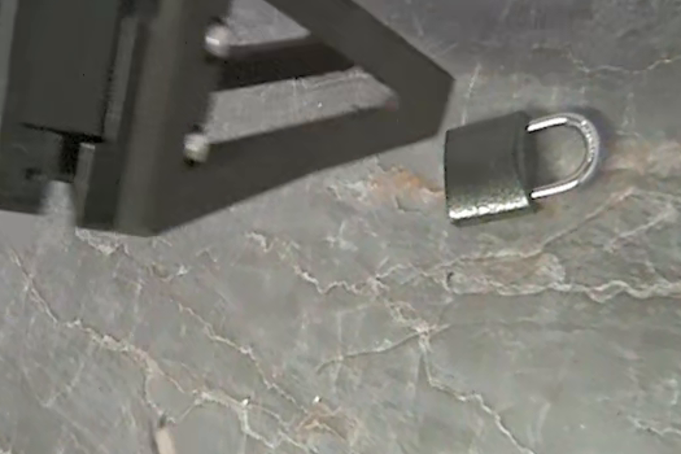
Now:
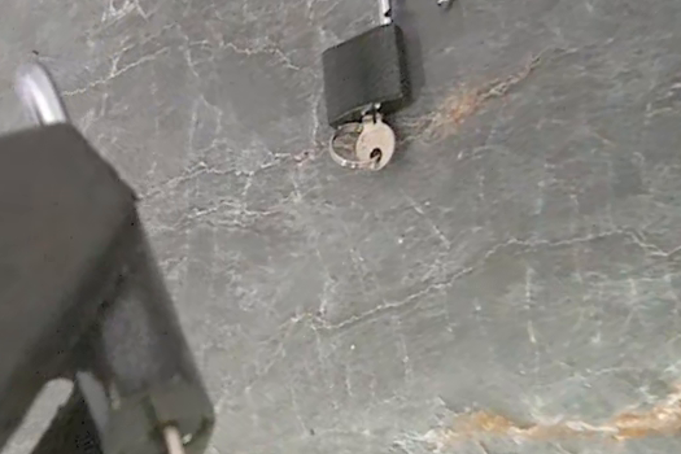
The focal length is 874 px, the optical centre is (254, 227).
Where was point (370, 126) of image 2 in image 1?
out of view
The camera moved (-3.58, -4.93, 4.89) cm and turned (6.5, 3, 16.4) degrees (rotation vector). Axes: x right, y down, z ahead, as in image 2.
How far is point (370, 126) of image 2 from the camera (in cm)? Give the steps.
Same point in image 1: out of view, so can't triangulate
Estimated depth: about 31.7 cm
